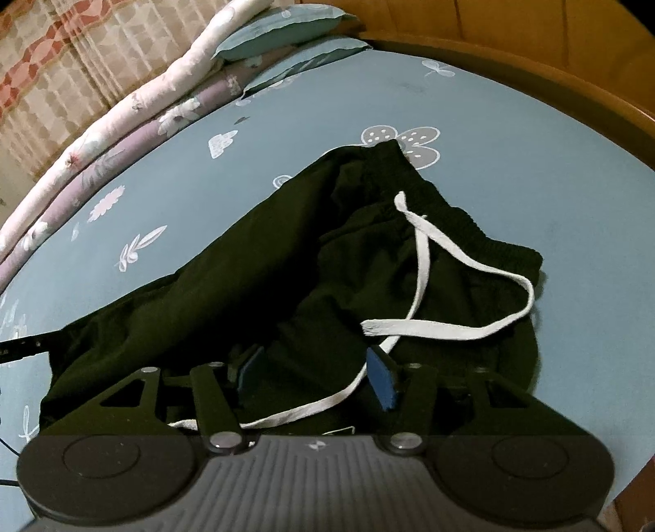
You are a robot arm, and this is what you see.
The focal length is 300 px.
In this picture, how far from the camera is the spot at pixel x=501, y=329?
~16.9 centimeters
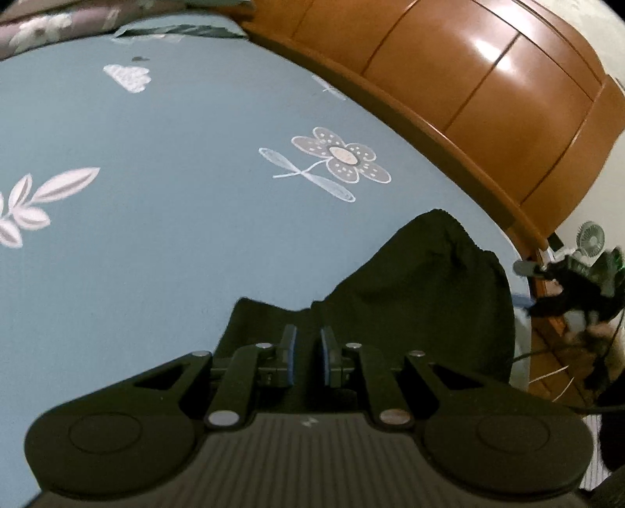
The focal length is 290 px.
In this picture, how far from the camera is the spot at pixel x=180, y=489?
~3.6 centimeters
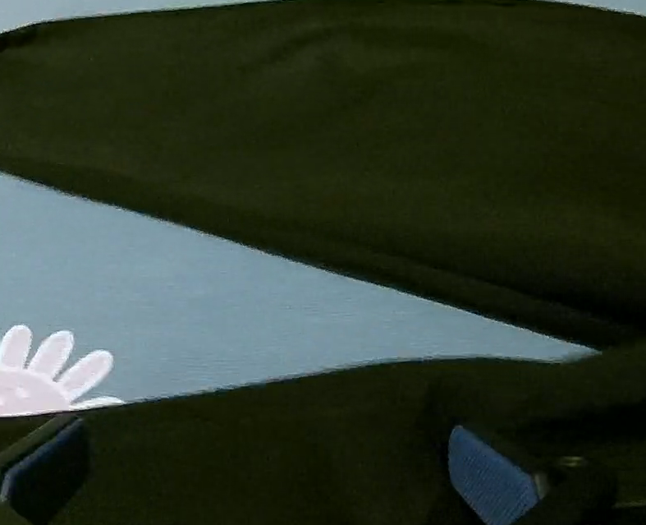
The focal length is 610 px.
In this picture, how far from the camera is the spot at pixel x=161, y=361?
~23.0 centimeters
